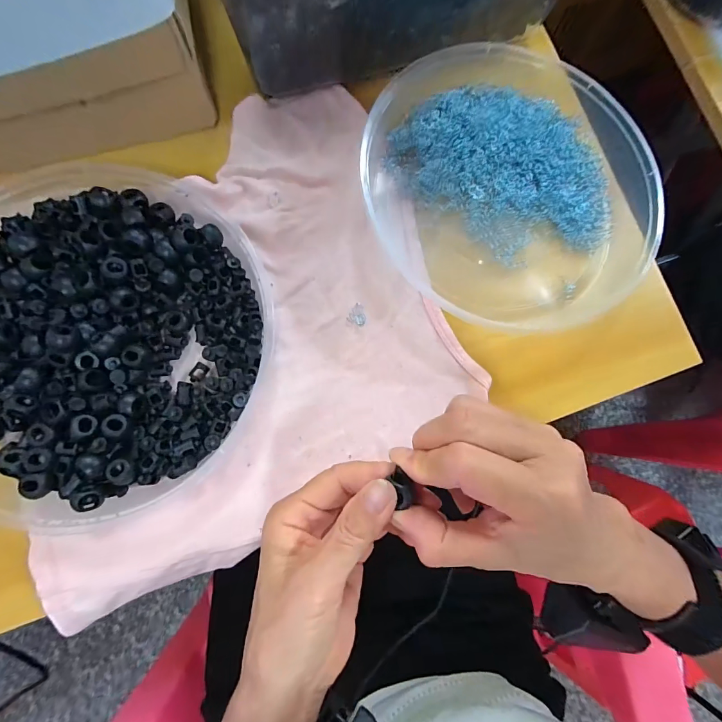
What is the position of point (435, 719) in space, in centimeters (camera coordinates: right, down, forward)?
(5.3, 25.7, 26.4)

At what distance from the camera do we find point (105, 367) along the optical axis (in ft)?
0.81

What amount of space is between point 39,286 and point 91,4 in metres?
0.17

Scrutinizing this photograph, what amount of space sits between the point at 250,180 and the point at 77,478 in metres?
0.24

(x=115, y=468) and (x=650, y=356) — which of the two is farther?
(x=650, y=356)

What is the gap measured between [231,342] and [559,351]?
25.0cm

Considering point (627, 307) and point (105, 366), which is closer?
point (105, 366)

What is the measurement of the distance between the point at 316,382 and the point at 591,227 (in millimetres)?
260

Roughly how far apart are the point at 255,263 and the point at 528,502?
0.24m

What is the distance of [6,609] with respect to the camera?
25.6 cm

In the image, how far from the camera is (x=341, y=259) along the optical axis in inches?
11.45

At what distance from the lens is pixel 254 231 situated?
0.28 metres

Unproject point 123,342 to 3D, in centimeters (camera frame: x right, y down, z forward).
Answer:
(-16.1, -1.3, 24.9)

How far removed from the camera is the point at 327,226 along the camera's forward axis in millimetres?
294

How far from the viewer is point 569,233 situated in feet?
0.99

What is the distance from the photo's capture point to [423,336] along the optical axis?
0.930 feet

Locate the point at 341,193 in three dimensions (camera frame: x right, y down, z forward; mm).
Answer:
(-16, -137, 296)

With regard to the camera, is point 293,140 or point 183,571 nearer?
point 183,571

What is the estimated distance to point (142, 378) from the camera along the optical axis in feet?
0.85

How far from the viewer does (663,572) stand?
199 mm

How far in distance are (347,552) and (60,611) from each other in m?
0.21
